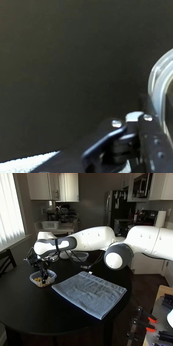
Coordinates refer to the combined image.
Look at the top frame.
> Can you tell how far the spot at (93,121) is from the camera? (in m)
Depth: 0.22 metres.
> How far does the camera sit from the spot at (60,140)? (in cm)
It's about 23 centimetres away.
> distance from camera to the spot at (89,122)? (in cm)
It's about 22 centimetres away.
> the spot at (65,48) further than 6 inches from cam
yep
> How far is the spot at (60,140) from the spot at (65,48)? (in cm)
I get 9 centimetres.
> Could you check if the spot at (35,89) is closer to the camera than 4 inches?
nope
